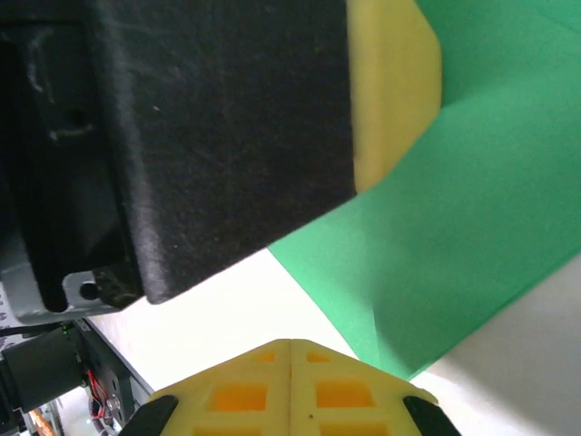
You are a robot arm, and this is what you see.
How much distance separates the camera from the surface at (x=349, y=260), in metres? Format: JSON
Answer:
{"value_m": 0.108}
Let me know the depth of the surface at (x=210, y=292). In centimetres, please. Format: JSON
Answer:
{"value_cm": 16.9}
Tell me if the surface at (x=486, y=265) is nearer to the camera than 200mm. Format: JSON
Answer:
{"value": true}
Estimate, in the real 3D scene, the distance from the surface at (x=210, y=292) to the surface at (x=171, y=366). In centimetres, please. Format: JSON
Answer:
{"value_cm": 9.0}
